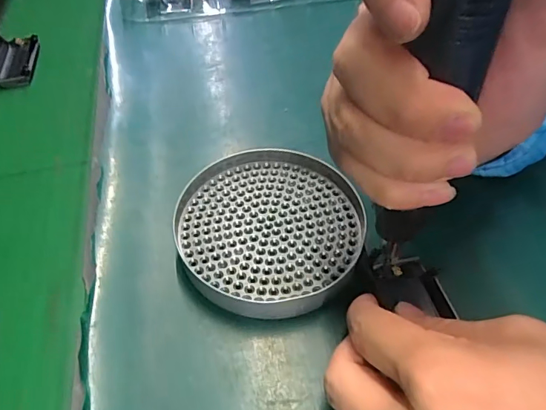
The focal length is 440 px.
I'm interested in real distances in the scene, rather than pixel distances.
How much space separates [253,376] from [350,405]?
0.201ft

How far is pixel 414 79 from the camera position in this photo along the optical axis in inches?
6.14

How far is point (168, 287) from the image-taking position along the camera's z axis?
10.12 inches

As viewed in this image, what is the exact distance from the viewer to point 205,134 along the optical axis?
1.133 feet

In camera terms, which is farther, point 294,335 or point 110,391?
point 294,335

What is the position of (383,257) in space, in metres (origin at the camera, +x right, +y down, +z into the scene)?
(0.062, 0.030, 0.256)

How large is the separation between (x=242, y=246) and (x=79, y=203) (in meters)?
0.129

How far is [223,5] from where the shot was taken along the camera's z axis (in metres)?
0.460

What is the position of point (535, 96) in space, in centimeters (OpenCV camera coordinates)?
(10.3, -4.2, 18.0)

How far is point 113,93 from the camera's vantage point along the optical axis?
0.366 metres

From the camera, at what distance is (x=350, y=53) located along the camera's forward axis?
163mm

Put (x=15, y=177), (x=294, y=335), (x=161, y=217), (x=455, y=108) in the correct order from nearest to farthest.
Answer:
1. (x=455, y=108)
2. (x=294, y=335)
3. (x=161, y=217)
4. (x=15, y=177)

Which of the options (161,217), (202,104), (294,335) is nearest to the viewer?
(294,335)

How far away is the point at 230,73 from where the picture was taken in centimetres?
40.1

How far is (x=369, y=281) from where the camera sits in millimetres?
252

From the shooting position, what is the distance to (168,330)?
9.44 inches

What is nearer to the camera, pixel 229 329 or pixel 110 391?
pixel 110 391

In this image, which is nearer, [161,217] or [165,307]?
[165,307]

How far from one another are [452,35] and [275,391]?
0.178 meters

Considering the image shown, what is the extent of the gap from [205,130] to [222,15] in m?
0.174

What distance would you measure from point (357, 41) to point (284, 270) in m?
0.137

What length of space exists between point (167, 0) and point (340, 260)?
34.9 centimetres

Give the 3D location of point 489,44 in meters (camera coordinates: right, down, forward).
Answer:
(0.074, -0.055, 0.156)
